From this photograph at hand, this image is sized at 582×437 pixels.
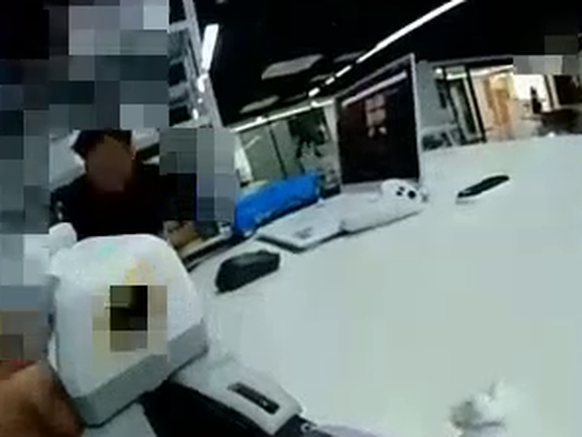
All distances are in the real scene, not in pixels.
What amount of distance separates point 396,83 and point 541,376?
0.645 m

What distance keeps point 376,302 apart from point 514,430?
0.203 metres

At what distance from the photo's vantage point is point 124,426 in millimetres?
153

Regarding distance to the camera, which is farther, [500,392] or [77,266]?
[500,392]

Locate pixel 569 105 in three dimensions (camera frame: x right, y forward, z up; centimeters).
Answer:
(343.9, 435.4, 162.1)

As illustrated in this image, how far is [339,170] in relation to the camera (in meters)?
1.001

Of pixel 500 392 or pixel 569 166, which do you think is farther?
pixel 569 166

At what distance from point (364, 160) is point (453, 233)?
0.432 metres

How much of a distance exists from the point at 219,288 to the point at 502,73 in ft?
17.551

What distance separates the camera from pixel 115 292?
14.9cm

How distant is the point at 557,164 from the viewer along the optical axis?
0.662 meters

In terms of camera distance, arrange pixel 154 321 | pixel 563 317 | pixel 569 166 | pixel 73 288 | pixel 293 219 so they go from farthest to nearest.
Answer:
pixel 293 219 > pixel 569 166 > pixel 563 317 > pixel 154 321 > pixel 73 288

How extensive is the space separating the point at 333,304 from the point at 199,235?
40.00 inches

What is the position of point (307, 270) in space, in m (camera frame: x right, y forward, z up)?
(0.021, 0.522, -0.066)

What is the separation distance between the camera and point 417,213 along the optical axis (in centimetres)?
61.5

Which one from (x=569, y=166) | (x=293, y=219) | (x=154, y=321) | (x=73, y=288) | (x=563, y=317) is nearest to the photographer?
(x=73, y=288)

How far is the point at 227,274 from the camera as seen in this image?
0.565 m

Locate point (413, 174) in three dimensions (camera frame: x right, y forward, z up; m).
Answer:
(0.208, 0.692, 0.079)

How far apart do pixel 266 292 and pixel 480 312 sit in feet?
0.928

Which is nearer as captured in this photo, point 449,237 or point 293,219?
point 449,237

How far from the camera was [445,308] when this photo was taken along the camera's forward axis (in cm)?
28.6

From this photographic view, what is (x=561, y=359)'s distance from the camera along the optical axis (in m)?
0.176

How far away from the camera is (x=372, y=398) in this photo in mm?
214
